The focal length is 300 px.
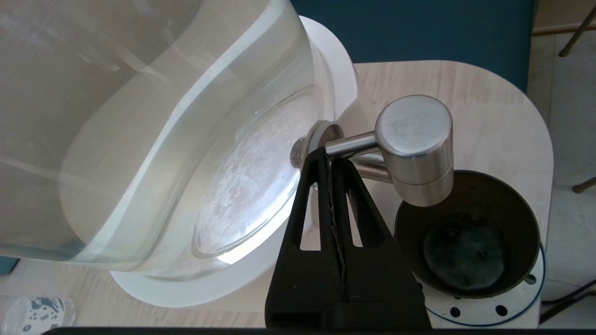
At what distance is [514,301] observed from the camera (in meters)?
0.237

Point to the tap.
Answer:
[414, 148]

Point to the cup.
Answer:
(465,242)
